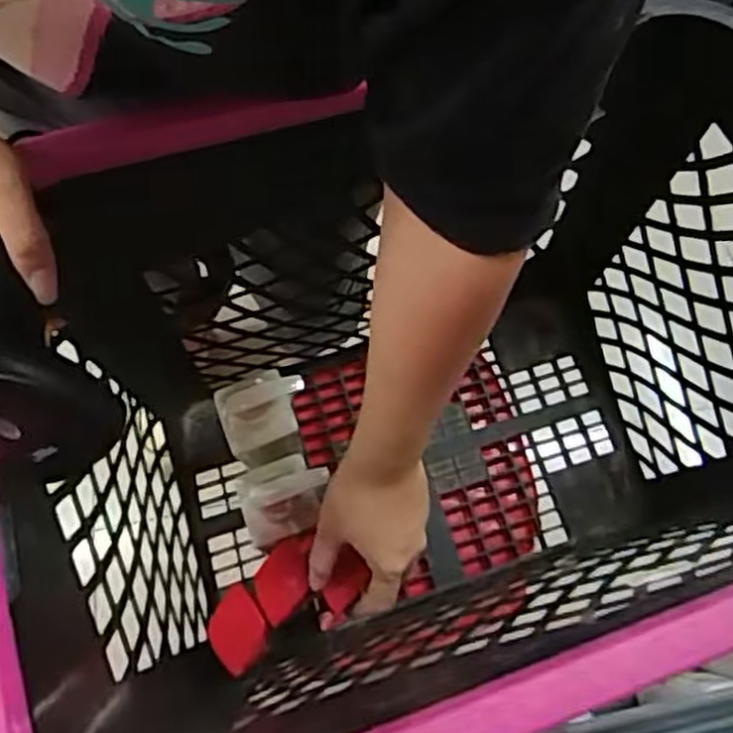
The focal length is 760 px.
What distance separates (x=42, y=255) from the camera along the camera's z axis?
0.401 m

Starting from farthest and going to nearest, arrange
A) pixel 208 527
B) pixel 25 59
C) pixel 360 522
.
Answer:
pixel 208 527 > pixel 360 522 > pixel 25 59

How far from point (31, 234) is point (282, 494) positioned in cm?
30.8

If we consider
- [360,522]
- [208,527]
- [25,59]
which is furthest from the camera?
[208,527]

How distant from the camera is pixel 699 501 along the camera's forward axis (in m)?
0.739

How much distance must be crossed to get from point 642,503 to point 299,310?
40.5 centimetres

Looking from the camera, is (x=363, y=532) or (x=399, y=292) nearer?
(x=399, y=292)

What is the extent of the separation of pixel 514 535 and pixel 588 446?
0.407ft

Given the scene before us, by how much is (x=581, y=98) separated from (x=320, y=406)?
24.12 inches

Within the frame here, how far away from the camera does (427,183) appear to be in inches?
13.27

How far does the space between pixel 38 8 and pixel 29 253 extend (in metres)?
0.127

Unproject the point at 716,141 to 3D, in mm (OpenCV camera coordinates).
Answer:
(271, -175, 558)

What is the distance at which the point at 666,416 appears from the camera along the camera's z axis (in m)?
0.762

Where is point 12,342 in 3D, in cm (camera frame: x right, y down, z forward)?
(-17.2, -1.5, 37.8)

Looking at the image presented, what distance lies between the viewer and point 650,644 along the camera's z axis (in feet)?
1.274

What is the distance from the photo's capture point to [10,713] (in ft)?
1.231

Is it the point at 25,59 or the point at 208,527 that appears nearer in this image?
the point at 25,59

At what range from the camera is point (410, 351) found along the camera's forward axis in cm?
42.5

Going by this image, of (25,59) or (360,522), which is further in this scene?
(360,522)

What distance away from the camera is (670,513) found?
2.578 ft

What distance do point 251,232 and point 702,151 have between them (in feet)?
1.197

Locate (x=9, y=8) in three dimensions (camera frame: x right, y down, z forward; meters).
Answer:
(-0.166, -0.166, 0.327)

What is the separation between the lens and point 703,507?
73.6cm
